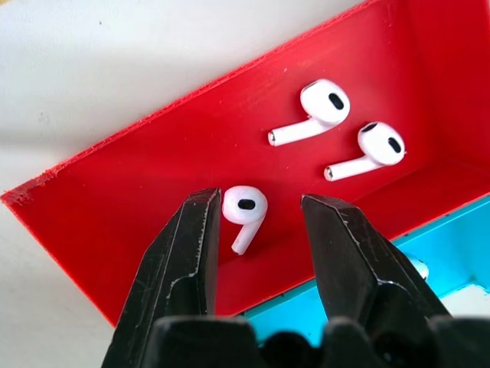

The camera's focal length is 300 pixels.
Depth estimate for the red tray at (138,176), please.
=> approx. 12.0 centimeters
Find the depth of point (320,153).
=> approx. 12.6 centimeters
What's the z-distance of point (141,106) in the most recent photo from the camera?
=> approx. 11.4 centimeters
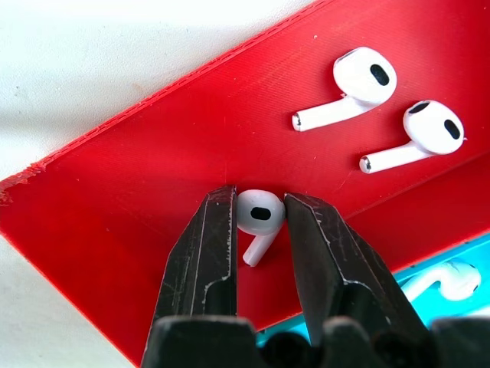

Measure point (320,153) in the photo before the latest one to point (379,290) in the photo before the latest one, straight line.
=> approx. 7.2 centimeters
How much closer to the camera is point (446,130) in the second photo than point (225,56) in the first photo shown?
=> 2.3 centimeters
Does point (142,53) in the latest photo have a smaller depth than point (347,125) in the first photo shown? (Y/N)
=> Y
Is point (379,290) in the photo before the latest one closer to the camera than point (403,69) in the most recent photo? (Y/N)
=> Y
